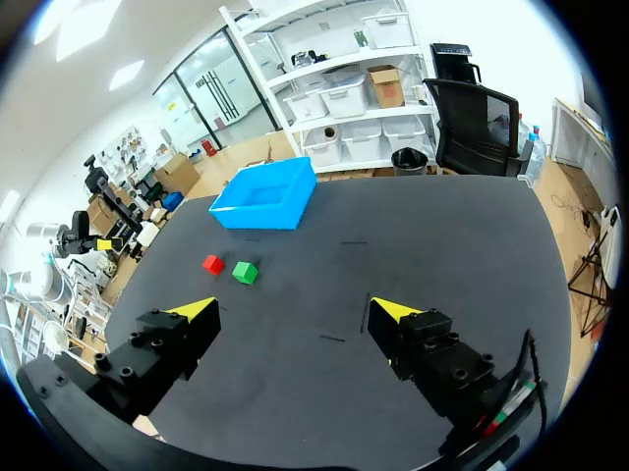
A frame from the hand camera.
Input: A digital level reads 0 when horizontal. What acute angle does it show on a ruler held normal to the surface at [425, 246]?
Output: ~90 degrees
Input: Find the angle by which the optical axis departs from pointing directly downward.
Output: ~45 degrees
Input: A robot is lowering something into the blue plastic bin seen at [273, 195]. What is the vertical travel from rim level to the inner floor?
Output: ~6.9 centimetres
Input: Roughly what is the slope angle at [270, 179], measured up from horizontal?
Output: ~84 degrees
